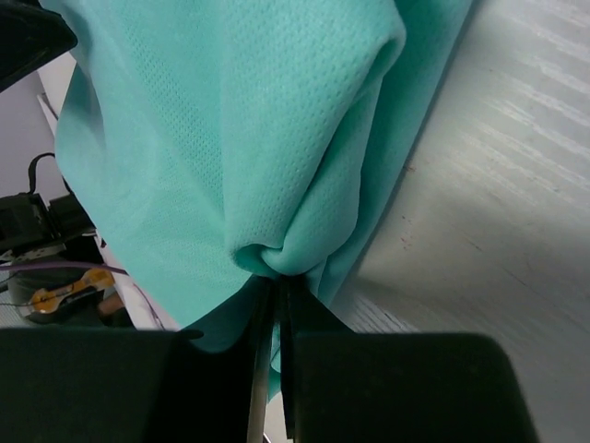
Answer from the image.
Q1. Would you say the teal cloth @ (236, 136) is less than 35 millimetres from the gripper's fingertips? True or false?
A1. False.

